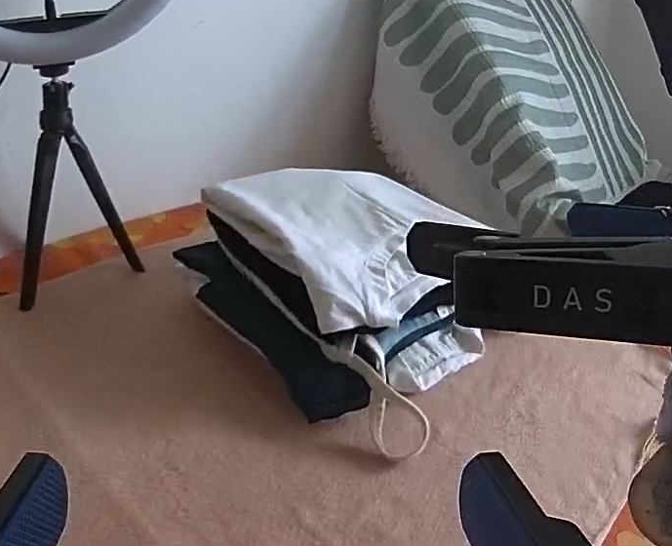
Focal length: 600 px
Prompt: How far off is the spot at pixel (465, 363) from whoever took this picture? Reply in plain English.
Response: It's about 44.5 centimeters away.

Prompt: How far off is the spot at pixel (8, 292) from whoever took this picture? Reply in plain English.
Response: It's about 45.5 centimeters away.

Prompt: How far off is the spot at pixel (524, 36) from whoever took this picture? Reply in plain English.
Response: It's about 90.6 centimeters away.

Prompt: How far off is the spot at pixel (424, 516) from whoever took this picture? Reply in plain English.
Response: It's about 31.1 centimeters away.

Prompt: How far off is the spot at pixel (336, 484) from whoever took this picture? Reply in plain English.
Response: It's about 32.6 centimeters away.

Prompt: How far off is the spot at pixel (354, 174) from whoever took this picture? Reply in plain English.
Response: It's about 51.8 centimeters away.

Prompt: What distance is the spot at pixel (440, 74) from the camera at? Reply in plain English.
Response: 80.0 centimeters.

